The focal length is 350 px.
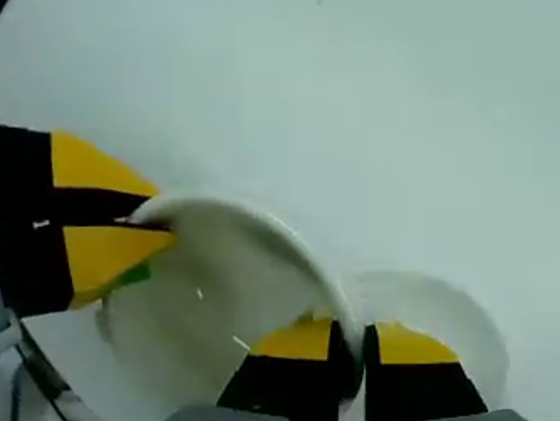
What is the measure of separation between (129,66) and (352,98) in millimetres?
175

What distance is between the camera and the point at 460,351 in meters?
0.180

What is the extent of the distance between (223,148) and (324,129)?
0.064 meters

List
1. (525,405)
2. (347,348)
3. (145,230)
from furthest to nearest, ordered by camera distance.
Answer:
(525,405) > (145,230) > (347,348)

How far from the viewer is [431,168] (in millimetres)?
188

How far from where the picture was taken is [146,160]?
234mm

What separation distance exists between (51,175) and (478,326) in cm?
22.0

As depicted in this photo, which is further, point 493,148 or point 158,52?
point 158,52

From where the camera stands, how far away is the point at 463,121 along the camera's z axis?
183 millimetres

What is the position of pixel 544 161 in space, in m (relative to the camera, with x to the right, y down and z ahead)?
(0.158, -0.025, 0.169)

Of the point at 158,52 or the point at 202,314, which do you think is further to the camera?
the point at 158,52

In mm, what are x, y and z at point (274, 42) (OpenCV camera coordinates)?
(-7, -109, 214)

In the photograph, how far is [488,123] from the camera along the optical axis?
7.05 inches

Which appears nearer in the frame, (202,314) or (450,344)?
(202,314)

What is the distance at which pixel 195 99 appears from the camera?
0.742 ft

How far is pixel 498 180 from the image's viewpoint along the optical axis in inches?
6.97

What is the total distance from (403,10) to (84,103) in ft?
0.840

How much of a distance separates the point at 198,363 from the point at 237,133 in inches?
5.36

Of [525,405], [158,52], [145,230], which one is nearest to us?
[145,230]

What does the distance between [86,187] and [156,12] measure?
19.9 centimetres

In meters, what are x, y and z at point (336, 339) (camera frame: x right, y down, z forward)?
(0.016, 0.041, 0.105)

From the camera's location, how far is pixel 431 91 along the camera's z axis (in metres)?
0.188

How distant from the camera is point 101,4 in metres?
0.261
